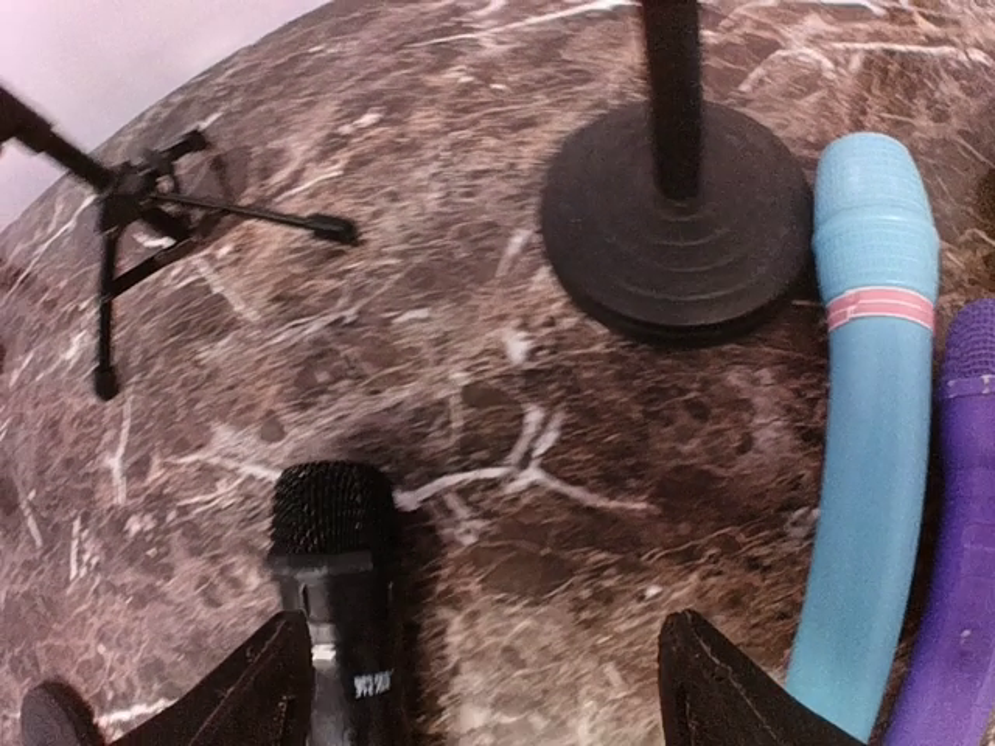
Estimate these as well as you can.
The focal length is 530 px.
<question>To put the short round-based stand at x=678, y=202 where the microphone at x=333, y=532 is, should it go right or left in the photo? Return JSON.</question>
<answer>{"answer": "left"}</answer>
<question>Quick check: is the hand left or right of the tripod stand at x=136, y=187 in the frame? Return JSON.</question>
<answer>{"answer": "right"}</answer>
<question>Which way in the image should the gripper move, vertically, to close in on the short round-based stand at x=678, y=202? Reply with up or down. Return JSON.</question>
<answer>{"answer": "up"}</answer>
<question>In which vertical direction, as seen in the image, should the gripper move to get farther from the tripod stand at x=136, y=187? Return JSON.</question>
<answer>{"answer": "down"}</answer>
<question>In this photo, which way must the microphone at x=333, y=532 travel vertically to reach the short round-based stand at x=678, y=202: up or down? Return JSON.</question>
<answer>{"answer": "up"}</answer>
